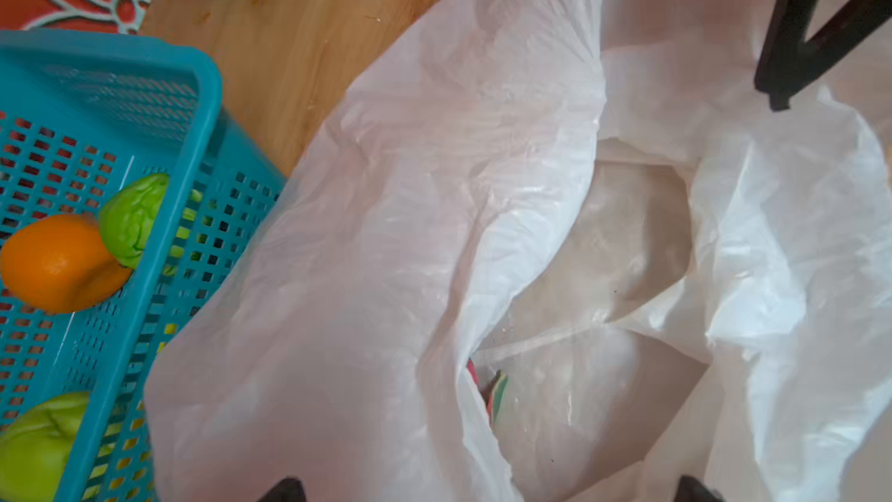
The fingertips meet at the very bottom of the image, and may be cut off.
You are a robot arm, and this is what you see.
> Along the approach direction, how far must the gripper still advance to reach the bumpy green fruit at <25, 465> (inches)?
About 5 in along the axis.
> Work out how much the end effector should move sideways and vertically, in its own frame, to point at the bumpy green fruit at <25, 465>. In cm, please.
Shift 30 cm to the left and 14 cm down.
